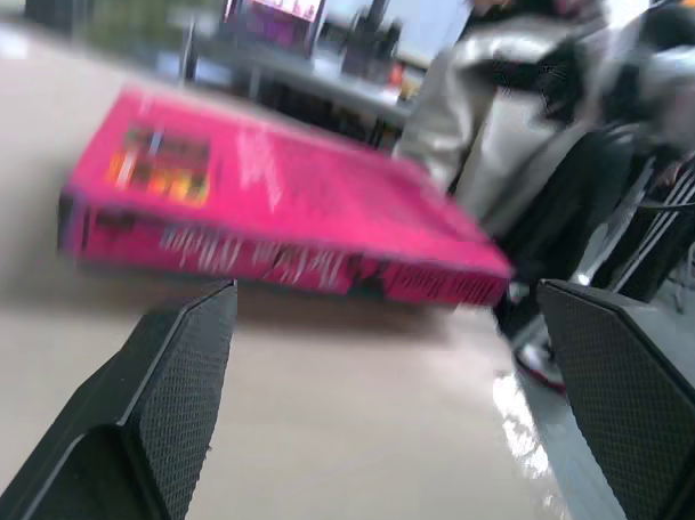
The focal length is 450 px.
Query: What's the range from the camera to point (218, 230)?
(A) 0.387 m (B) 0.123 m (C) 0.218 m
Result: (C) 0.218 m
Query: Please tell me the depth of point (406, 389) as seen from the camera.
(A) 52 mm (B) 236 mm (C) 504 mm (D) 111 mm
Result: (B) 236 mm
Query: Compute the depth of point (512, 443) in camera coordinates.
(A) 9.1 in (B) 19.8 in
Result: (A) 9.1 in
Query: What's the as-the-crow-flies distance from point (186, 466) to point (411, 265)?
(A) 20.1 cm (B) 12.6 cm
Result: (A) 20.1 cm
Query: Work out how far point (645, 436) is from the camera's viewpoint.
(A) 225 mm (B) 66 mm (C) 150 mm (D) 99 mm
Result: (B) 66 mm
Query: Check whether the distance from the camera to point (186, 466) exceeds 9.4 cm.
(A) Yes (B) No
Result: (B) No
